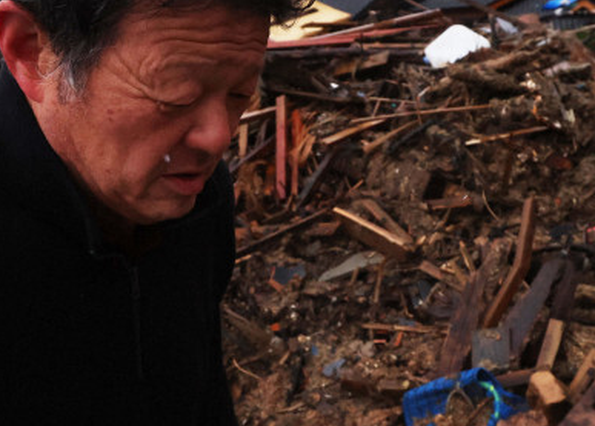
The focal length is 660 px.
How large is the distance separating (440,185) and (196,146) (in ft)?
17.1

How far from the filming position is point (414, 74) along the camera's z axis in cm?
735

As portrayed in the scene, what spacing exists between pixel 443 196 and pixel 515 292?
4.53 ft

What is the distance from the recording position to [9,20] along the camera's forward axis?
106 centimetres

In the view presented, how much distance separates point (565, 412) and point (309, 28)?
21.8ft

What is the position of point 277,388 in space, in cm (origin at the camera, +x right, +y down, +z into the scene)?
(-16, 130, 487)

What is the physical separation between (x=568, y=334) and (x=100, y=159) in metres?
4.15

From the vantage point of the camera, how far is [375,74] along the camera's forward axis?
808cm

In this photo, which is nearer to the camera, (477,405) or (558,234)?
(477,405)

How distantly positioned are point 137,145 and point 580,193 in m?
5.46

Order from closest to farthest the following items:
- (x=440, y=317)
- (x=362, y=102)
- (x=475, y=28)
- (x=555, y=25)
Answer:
(x=440, y=317) → (x=362, y=102) → (x=475, y=28) → (x=555, y=25)

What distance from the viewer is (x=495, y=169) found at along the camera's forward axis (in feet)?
19.6

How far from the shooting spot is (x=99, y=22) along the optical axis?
3.34 feet

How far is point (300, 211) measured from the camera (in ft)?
20.8

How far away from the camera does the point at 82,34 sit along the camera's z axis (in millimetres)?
1030

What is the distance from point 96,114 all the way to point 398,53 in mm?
7656

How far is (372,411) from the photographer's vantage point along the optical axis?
14.8 ft

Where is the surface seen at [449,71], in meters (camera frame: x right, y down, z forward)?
(1.45, -1.38, 6.70)

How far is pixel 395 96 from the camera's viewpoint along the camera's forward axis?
756 centimetres

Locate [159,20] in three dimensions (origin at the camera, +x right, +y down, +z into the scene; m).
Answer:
(-0.22, -0.31, 1.03)

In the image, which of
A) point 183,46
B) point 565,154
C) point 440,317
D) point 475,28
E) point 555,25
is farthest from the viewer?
point 555,25

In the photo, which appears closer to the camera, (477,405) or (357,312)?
(477,405)

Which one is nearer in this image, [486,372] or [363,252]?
[486,372]
